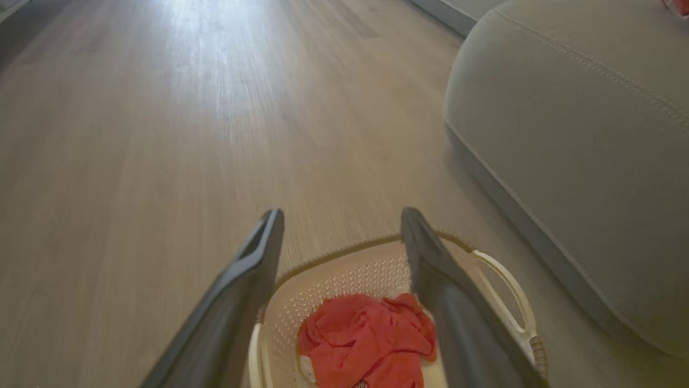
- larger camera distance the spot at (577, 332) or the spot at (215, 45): The spot at (215, 45).
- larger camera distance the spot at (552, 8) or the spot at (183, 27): The spot at (183, 27).
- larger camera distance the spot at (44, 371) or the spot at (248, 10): The spot at (248, 10).
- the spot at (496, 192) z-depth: 55.0 cm.
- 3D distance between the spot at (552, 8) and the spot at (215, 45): 116.2 cm.
